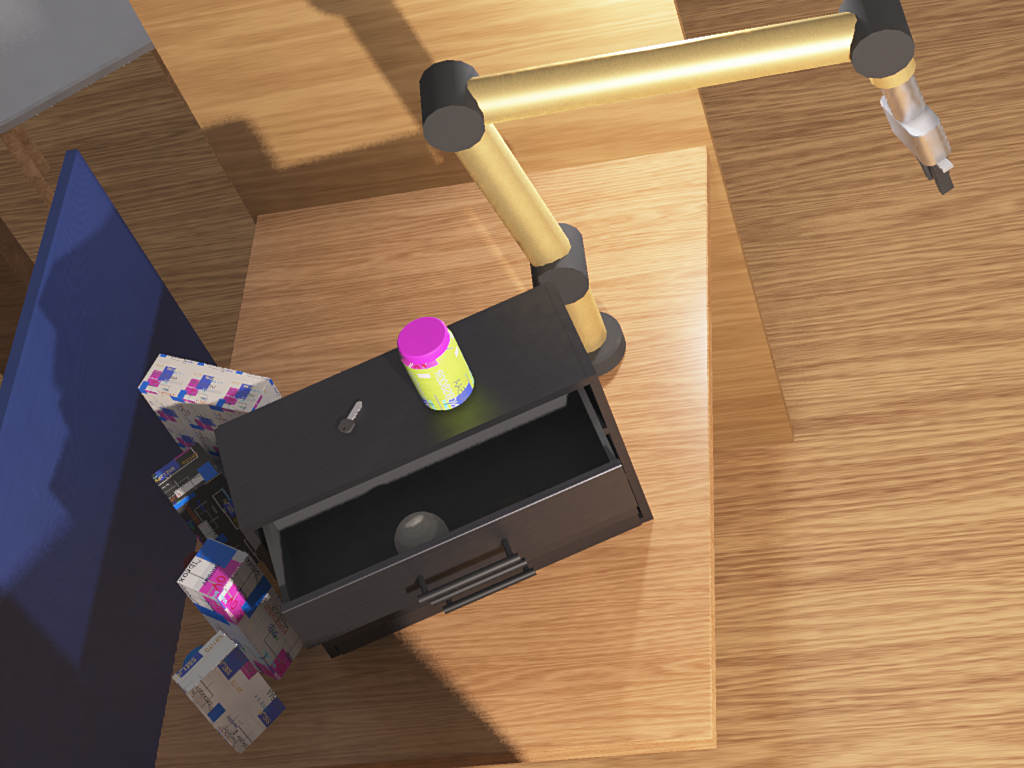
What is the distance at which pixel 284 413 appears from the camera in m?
2.353

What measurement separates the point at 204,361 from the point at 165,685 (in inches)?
24.30

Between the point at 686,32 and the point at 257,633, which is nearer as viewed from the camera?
the point at 257,633

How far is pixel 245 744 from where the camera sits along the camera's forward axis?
8.029ft

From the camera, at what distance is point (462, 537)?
2185 millimetres

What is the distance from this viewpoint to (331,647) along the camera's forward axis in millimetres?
2483

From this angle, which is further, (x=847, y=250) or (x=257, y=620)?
(x=847, y=250)

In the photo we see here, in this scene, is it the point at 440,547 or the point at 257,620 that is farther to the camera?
the point at 257,620

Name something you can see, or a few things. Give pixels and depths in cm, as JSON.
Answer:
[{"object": "jar", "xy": [435, 363], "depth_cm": 221.3}]

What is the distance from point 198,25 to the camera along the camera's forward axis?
9.015 ft

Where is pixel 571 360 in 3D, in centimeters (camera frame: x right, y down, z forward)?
(7.2, -2.9, 227.7)

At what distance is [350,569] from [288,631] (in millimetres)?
233

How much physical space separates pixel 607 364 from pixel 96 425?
0.845 meters

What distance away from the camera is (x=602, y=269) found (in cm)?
279.0

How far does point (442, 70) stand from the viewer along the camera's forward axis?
2302 mm

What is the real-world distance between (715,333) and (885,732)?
2.389ft

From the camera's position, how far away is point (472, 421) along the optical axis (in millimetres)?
2261

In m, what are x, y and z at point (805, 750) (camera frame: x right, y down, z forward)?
(0.486, 0.606, 3.106)
